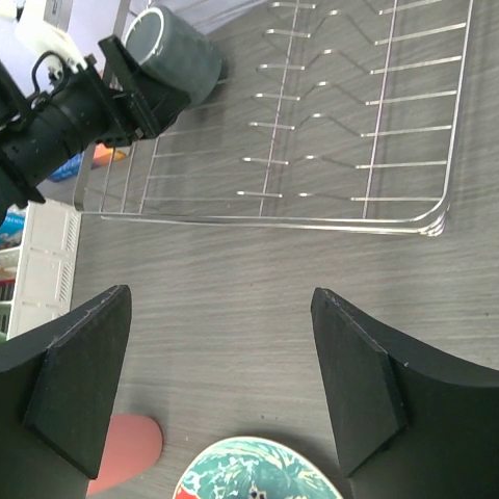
After spinning the image half a turn, is the dark grey mug on the right-hand side?
Options: no | yes

yes

If the image were mirrored left to right before planning, on which side, right or left, would the dark grey mug appear?
Options: left | right

right

